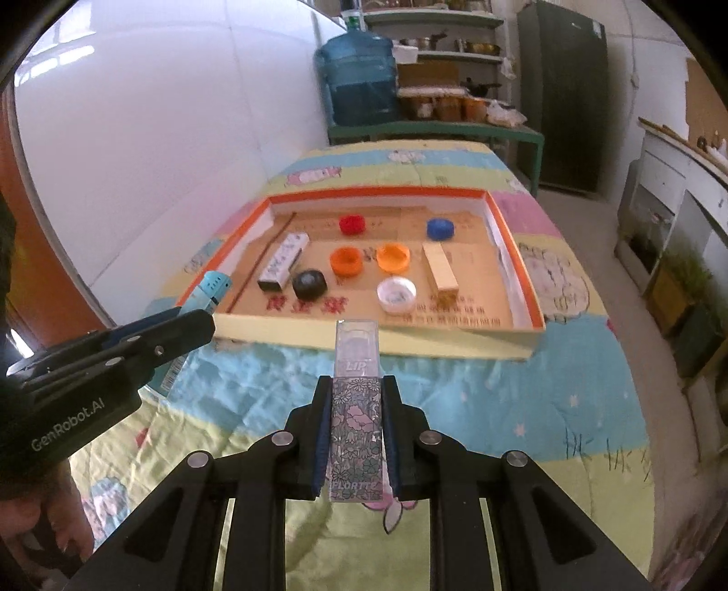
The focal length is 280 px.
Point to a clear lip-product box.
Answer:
(356,400)

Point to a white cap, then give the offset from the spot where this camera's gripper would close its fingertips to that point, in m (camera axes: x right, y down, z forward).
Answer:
(397, 296), offset (0.030, -0.049, 0.095)

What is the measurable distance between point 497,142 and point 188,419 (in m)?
2.259

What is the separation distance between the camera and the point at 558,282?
222mm

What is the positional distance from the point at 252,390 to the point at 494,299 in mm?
206

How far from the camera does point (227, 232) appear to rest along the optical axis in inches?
14.93

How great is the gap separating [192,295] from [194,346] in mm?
37

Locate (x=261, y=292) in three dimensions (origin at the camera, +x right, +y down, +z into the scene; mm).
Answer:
(-94, -18, 261)

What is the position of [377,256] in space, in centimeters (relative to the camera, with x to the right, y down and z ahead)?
(1.8, -5.2, 26.1)

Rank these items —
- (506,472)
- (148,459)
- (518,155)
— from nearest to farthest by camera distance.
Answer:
(506,472)
(148,459)
(518,155)

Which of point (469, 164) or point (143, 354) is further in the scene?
point (469, 164)

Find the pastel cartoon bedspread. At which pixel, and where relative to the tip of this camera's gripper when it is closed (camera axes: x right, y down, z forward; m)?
[523, 400], offset (0.107, 0.022, 0.026)

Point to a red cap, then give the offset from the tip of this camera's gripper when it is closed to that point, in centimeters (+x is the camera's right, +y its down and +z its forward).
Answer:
(352, 224), offset (-0.8, -13.4, 17.6)

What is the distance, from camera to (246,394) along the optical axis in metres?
0.187

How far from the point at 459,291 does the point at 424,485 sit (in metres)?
0.188

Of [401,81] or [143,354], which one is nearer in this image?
[143,354]

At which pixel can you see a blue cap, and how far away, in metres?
(440, 228), 0.276 metres

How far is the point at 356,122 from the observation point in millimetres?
862

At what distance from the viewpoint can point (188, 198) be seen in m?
0.337

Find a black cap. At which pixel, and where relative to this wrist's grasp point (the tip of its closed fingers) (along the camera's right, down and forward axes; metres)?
(309, 283), offset (-0.044, -0.061, 0.112)

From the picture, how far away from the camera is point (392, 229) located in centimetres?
30.6

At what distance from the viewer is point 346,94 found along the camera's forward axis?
811mm

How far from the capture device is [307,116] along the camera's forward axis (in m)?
0.697
